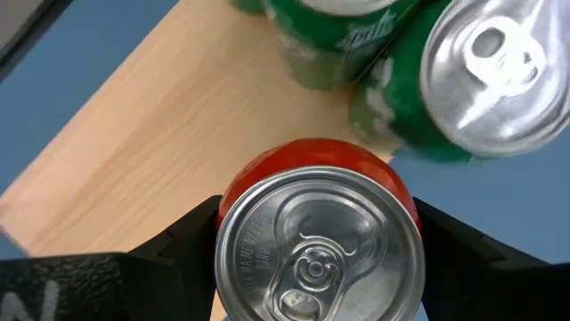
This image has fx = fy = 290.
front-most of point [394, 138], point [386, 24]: Point [386, 24]
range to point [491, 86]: 8.6 cm
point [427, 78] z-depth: 8.8 cm
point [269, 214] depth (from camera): 8.3 cm
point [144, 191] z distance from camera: 21.8 cm
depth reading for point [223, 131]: 21.4 cm
